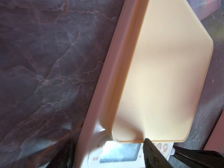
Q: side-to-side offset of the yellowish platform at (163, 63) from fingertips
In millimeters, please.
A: Right by 49 millimeters.
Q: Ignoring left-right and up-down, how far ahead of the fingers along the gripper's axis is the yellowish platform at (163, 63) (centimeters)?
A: Around 3.2 centimeters.
